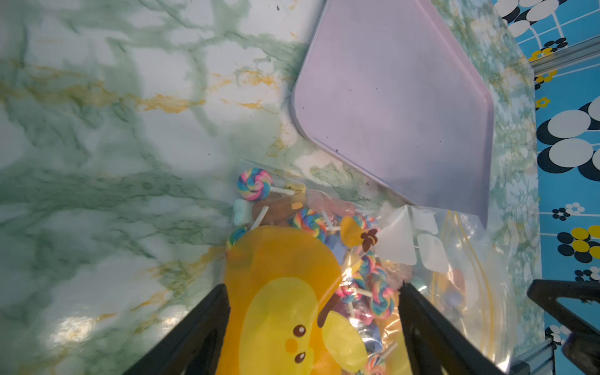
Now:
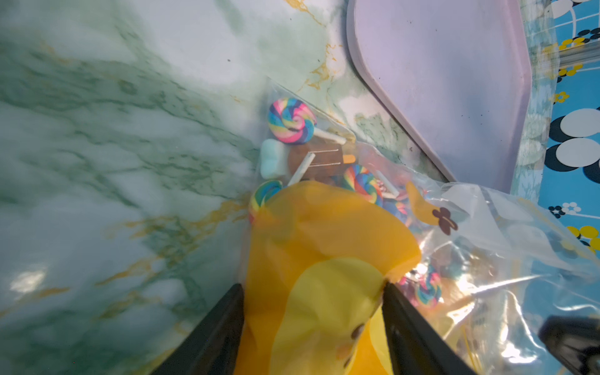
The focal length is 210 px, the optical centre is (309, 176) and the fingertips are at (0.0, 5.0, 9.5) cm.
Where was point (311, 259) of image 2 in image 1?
[263, 281]
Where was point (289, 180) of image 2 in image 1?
[252, 226]
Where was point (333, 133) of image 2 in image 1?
[286, 188]
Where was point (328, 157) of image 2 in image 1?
[281, 206]
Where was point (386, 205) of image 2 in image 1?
[328, 236]
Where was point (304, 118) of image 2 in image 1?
[263, 181]
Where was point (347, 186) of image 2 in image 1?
[295, 225]
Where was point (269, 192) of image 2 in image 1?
[238, 235]
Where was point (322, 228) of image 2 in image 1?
[269, 261]
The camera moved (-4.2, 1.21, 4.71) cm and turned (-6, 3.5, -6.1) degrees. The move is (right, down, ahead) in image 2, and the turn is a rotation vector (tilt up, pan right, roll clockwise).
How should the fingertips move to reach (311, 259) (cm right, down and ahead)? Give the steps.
In image 1: (263, 281)
Lens distortion: small
Without the rotation = (263, 281) rotated by (6, -3.5, 6.1) degrees = (242, 250)
Parallax in x = 242 − 311 = -69 px
Pixels from centre = 242 − 309 = -67 px
Depth = (focal length × move right − pixels from centre × move ahead) / parallax = (210 × (-4.2) − (-67) × 4.71) / (-69) = (-882 − (-315.57)) / (-69) = -566.43 / (-69) = 8.2 cm
Right of the camera ≈ 0.0 cm
Down from the camera ≈ 3.0 cm
Offset = (right, down, depth) − fingertips = (0.0, 3.0, 8.2) − (0.0, 5.0, 9.5) = (0.0, -2.0, -1.3) cm
Between the fingers? no
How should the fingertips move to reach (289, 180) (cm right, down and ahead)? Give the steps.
In image 1: (252, 226)
Lens distortion: small
Without the rotation = (252, 226) rotated by (6, -3.5, 6.1) degrees = (235, 197)
Parallax in x = 235 − 289 = -54 px
Pixels from centre = 235 − 309 = -74 px
Depth = (focal length × move right − pixels from centre × move ahead) / parallax = (210 × (-4.2) − (-74) × 4.71) / (-54) = (-882 − (-348.54)) / (-54) = -533.46 / (-54) = 9.9 cm
Right of the camera = (x − centre x) × depth / focal length = (289 − 309) × 9.9 / 210 = -0.9 cm
Down from the camera = (y − centre y) × depth / focal length = (180 − 176) × 9.9 / 210 = 0.2 cm
Offset = (right, down, depth) − fingertips = (-0.9, 0.2, 9.9) − (0.0, 5.0, 9.5) = (-0.9, -4.8, 0.4) cm
Between the fingers? no
